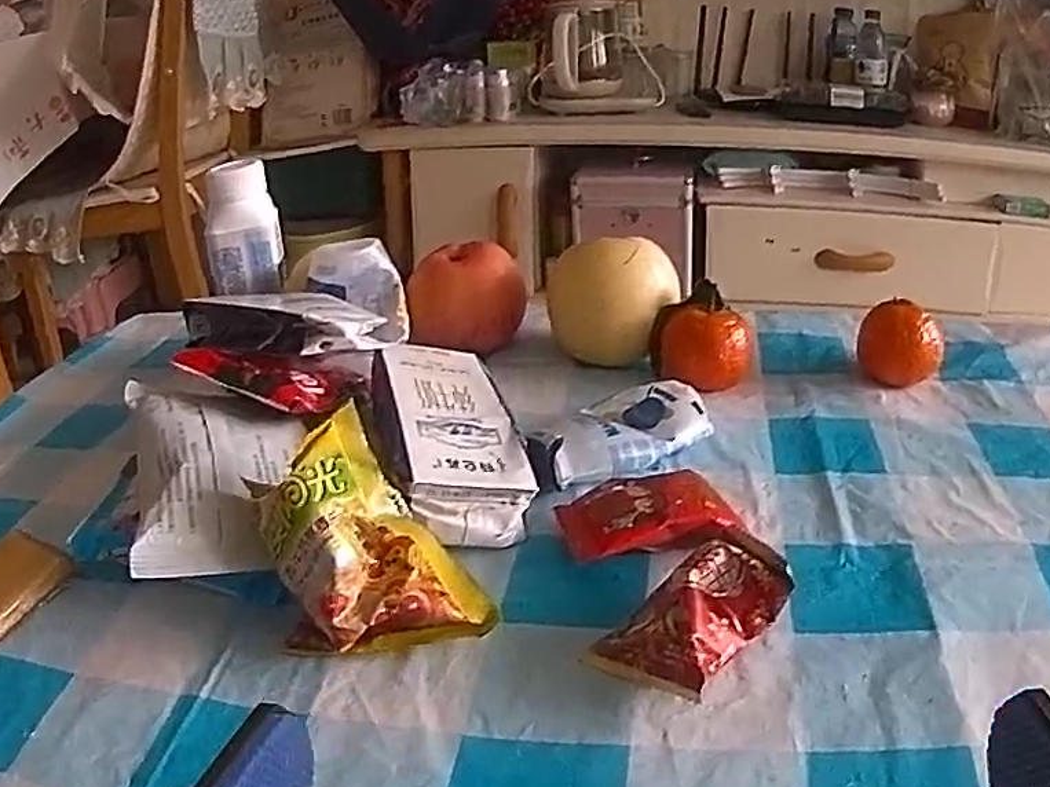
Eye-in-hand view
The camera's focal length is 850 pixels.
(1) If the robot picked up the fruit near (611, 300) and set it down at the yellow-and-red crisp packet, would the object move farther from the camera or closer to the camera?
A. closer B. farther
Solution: A.
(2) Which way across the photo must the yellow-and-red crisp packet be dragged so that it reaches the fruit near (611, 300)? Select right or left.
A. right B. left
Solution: A.
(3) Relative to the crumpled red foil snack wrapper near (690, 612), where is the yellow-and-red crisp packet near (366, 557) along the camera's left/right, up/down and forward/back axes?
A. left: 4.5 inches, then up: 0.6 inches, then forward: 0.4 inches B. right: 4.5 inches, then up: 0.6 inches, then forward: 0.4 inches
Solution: A.
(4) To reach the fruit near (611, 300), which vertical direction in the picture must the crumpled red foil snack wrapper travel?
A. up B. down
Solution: A.
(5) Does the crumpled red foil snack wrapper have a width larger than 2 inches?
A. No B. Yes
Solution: A.
